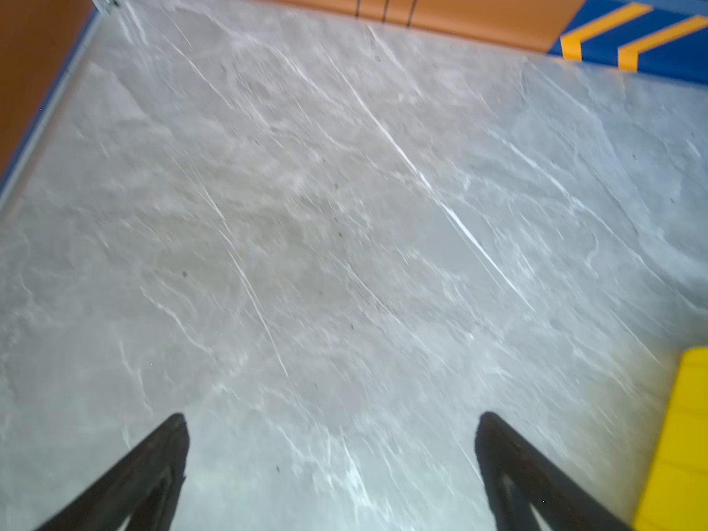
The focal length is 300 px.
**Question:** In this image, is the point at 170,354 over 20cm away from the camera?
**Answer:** yes

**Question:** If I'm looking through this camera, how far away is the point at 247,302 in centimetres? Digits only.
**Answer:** 26.2

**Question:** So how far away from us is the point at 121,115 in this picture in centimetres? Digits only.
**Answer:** 30.1

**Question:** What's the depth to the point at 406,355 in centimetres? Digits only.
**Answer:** 26.8

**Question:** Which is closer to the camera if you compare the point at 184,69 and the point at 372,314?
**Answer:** point at 372,314

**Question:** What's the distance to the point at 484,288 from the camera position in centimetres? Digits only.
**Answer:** 29.7

